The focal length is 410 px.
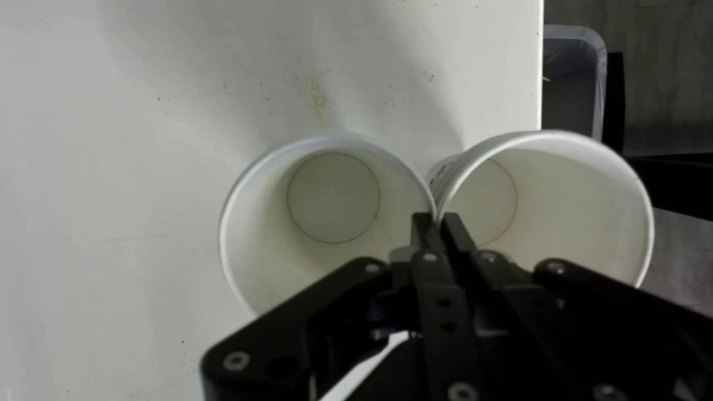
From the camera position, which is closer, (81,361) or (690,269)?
(81,361)

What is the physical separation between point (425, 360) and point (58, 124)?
336 mm

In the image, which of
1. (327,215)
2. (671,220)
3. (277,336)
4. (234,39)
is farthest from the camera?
(671,220)

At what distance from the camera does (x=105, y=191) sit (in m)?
0.310

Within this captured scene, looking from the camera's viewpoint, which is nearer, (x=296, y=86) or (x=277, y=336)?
(x=277, y=336)

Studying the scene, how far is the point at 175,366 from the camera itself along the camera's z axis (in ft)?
1.092

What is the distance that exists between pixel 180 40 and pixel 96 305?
215 millimetres

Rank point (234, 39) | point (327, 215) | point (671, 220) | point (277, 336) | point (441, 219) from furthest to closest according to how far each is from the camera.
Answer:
point (671, 220) → point (234, 39) → point (327, 215) → point (441, 219) → point (277, 336)

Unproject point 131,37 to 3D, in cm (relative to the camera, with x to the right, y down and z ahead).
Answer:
(-16.6, -11.9, 29.6)

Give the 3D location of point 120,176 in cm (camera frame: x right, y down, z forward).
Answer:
(-18.1, -1.9, 30.9)

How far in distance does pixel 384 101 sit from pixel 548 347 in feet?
0.841

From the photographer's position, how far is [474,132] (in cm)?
32.3

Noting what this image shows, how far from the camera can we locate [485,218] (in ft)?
0.819

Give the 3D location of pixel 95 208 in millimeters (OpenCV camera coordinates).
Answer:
(-201, 5, 311)

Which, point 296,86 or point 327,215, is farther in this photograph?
point 296,86

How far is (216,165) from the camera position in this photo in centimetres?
31.2

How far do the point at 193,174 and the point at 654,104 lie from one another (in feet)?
4.417

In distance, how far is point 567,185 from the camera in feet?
0.647

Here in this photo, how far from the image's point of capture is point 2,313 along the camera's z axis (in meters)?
0.319

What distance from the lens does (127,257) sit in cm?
31.8

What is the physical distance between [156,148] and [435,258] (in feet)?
0.852

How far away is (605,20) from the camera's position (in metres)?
1.143

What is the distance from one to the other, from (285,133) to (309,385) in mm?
246
